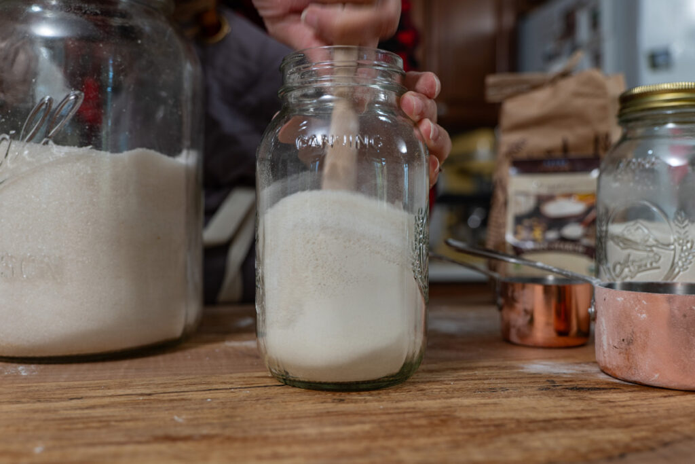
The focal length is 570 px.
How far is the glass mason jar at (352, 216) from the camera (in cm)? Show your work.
Opposite edges: (342, 46), (342, 389)
Physical size: about 25.2 cm
Apparent size = 389 - 46 = 343 px
Depth = focal length * physical size / apparent size = 570 * 25.2 / 343 = 41.9 cm
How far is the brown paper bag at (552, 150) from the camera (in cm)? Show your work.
Opposite edges: (574, 57), (550, 257)
Physical size: about 33.0 cm
Apparent size = sqrt((574 - 550)^2 + (257 - 57)^2) = 201 px
Depth = focal length * physical size / apparent size = 570 * 33.0 / 201 = 93.6 cm
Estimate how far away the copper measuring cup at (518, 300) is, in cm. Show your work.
Opposite edges: (430, 257), (591, 287)
Physical size: about 16.5 cm
Apparent size = sqrt((591 - 430)^2 + (287 - 257)^2) = 164 px
Depth = focal length * physical size / apparent size = 570 * 16.5 / 164 = 57.3 cm
